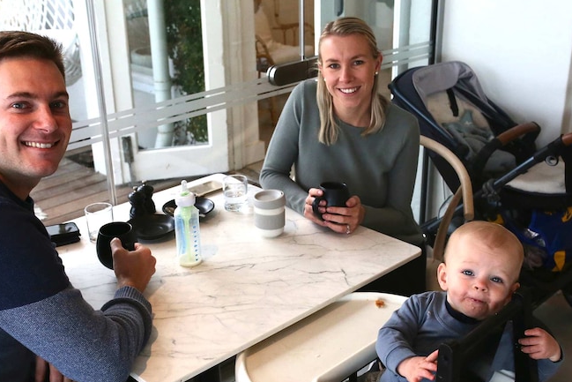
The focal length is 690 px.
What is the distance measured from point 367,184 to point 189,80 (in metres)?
0.89

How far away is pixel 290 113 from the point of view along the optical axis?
2.08m

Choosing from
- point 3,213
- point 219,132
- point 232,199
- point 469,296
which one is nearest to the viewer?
point 3,213

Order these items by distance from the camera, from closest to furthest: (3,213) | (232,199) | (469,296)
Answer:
(3,213) → (469,296) → (232,199)

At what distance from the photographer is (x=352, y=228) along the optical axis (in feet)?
5.79

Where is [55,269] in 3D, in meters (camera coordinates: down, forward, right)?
(0.13, 1.14, -0.38)

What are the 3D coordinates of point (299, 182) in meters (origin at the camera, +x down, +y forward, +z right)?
(-0.03, 2.13, 0.04)

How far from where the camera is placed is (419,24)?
3.33m

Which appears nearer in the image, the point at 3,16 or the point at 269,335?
the point at 269,335

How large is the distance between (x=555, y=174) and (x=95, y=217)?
1683 mm

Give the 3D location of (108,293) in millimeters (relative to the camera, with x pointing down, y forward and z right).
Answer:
(219, 1465, -379)

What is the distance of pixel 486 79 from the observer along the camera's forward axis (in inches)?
125

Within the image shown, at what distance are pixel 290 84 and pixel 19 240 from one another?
1862 mm

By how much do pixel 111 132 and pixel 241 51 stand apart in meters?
0.68

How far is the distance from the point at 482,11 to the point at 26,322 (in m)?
2.61

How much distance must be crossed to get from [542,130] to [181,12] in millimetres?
1644

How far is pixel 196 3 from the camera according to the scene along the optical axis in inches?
101

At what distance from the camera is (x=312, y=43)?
9.81ft

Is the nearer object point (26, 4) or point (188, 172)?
point (26, 4)

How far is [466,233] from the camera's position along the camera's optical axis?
1343mm

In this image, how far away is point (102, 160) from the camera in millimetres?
2347

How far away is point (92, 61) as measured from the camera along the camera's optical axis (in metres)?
2.23

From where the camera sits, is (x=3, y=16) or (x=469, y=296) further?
(x=3, y=16)
